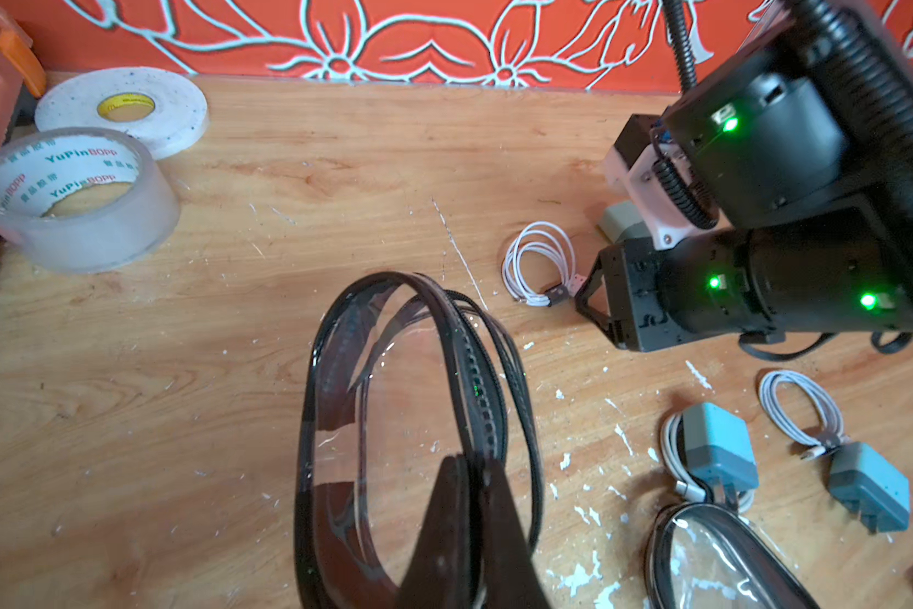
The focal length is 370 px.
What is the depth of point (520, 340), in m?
0.307
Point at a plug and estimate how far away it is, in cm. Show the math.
Pixel: (867, 484)
Opposite edges: (850, 511), (893, 466)
Apparent size = √((893 - 850)² + (511 - 466)²) = 62 px
Actual size ≈ 4.7 cm
Distance from the camera = focal length · actual size / apparent size = 370 · 4.7 / 62 = 28.0 cm
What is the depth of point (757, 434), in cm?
30.7
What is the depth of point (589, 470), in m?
0.261
